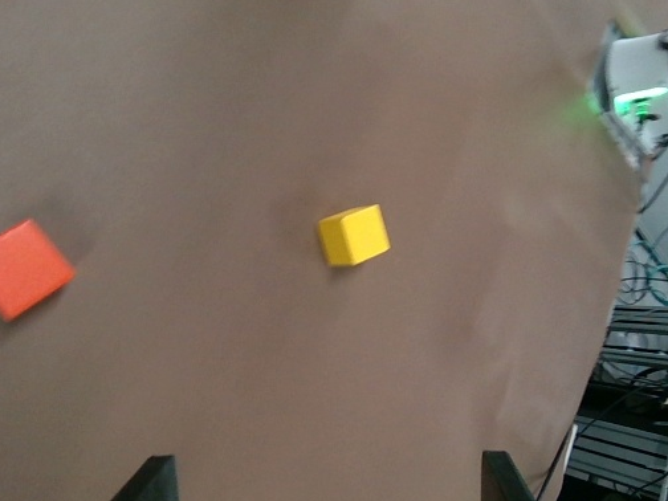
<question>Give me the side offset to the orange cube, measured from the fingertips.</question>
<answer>Around 0.234 m left.</answer>
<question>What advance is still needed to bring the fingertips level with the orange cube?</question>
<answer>0.194 m along the approach axis.</answer>
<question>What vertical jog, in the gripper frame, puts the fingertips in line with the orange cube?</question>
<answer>0.044 m up in the wrist view.</answer>
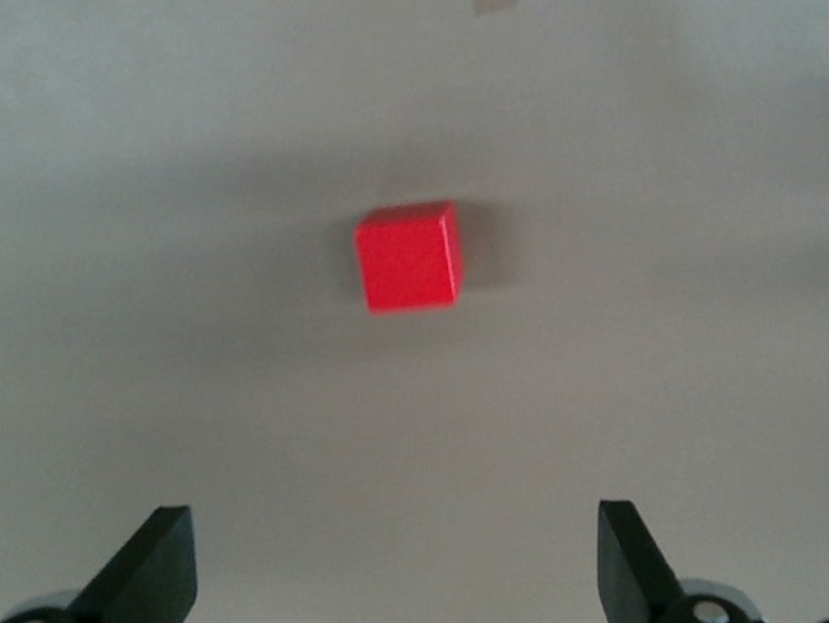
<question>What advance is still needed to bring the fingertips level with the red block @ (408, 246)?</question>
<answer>0.205 m along the approach axis.</answer>
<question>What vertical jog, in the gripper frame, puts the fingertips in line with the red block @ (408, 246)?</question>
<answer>0.051 m up in the wrist view.</answer>
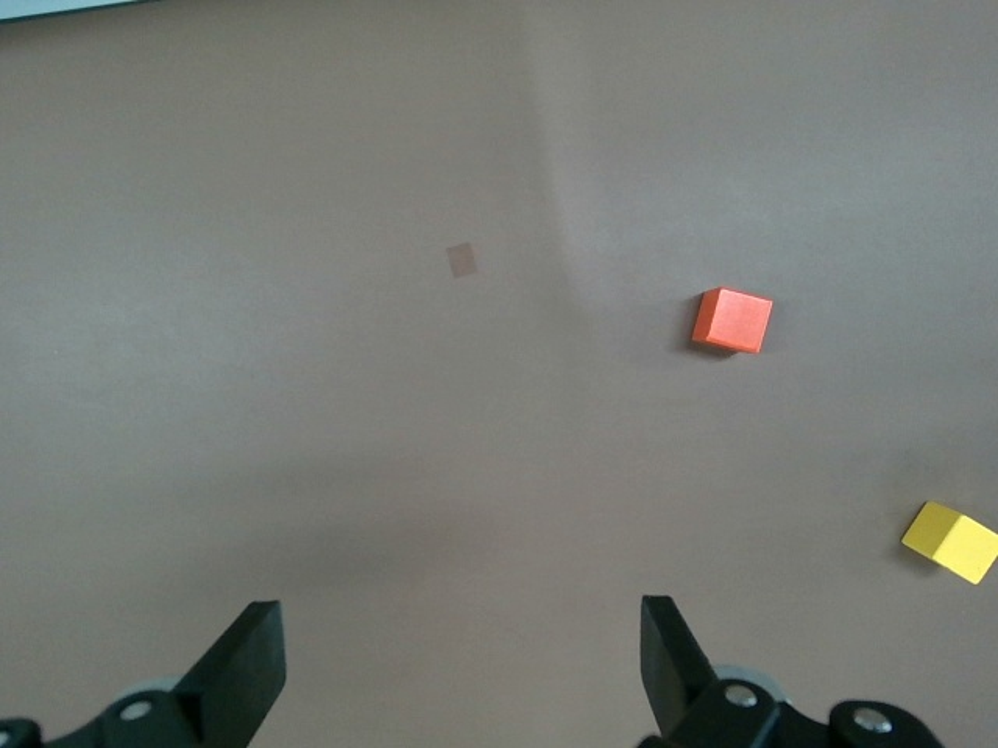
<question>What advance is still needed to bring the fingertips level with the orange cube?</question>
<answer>0.386 m along the approach axis.</answer>
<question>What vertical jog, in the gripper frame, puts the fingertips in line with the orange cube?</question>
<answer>0.085 m up in the wrist view.</answer>
